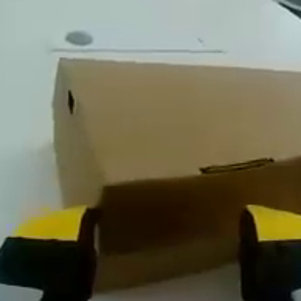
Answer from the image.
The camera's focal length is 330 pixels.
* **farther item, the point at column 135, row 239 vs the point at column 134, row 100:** the point at column 134, row 100
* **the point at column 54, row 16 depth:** 47.0 cm
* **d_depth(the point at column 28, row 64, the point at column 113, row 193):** 25.0 cm
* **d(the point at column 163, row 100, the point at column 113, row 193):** 8.0 cm
